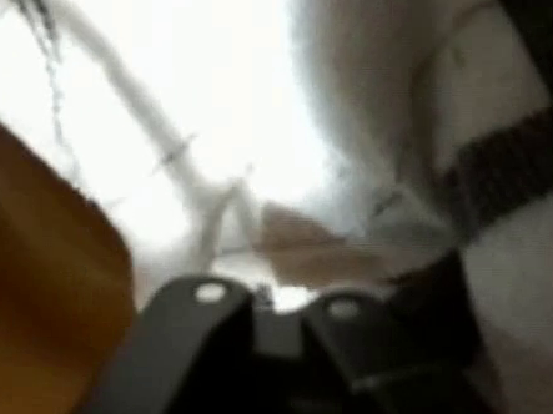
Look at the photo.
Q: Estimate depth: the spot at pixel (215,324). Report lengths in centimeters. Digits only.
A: 11.8
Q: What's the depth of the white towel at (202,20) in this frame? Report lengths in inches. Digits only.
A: 4.9
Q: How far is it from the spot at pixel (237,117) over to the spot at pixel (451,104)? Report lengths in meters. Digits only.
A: 0.031
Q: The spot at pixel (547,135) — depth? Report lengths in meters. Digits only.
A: 0.110
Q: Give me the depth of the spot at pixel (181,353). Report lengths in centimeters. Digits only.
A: 11.3
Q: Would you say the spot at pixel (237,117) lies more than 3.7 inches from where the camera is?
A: yes
